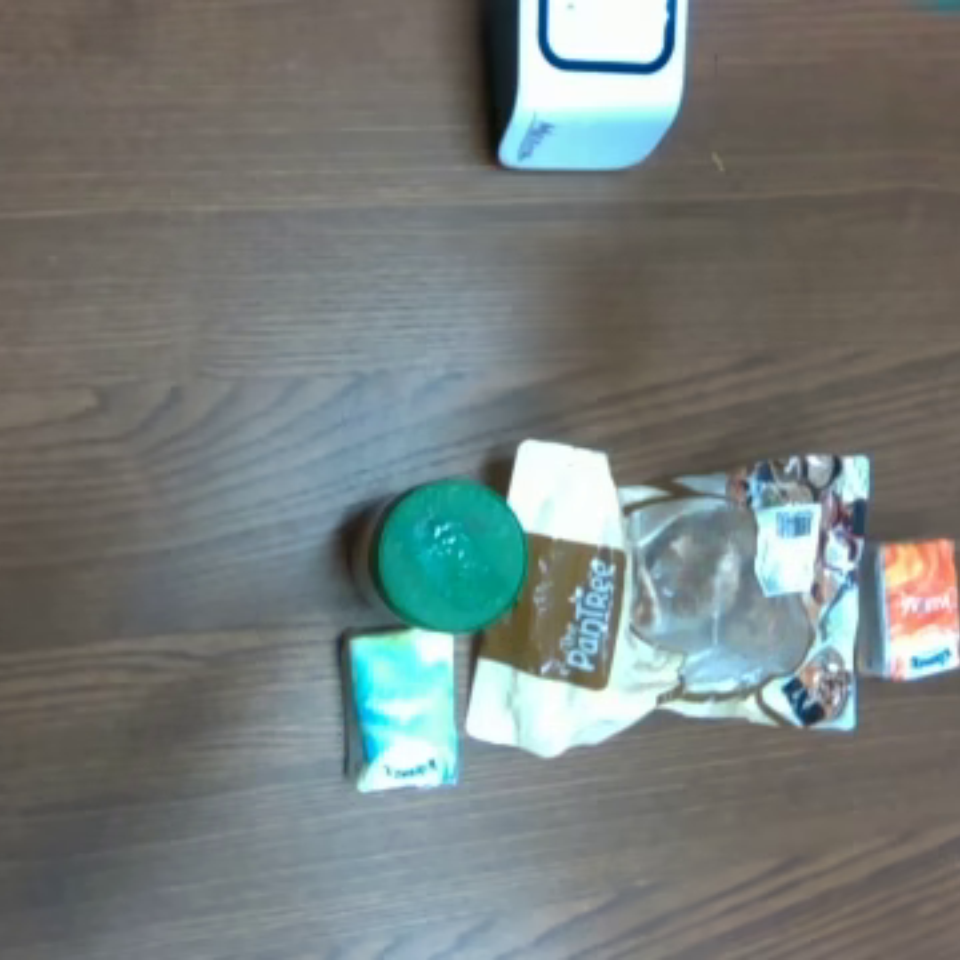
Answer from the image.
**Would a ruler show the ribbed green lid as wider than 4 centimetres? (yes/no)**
Yes.

